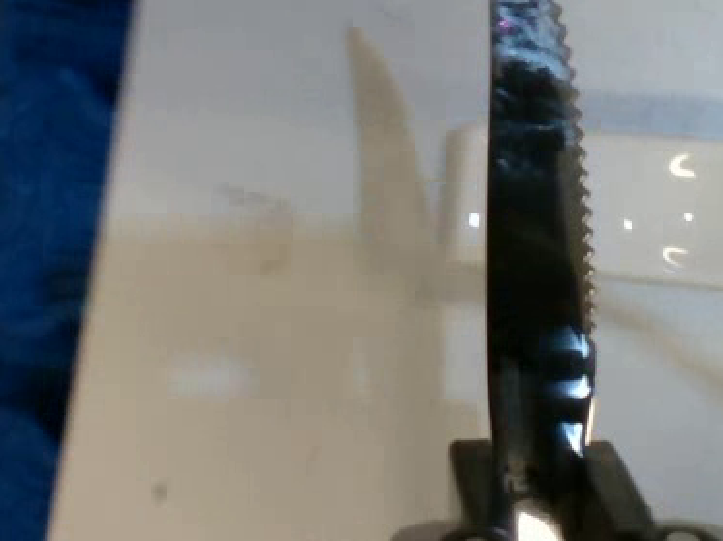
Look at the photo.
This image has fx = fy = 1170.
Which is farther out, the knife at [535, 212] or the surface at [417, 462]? the surface at [417, 462]
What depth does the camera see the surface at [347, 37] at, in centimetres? 28.2 centimetres
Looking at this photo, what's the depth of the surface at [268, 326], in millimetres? 289 millimetres
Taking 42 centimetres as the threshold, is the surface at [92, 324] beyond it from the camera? nope
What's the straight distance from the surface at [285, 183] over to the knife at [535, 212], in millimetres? 128 millimetres
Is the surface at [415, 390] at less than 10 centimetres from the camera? nope
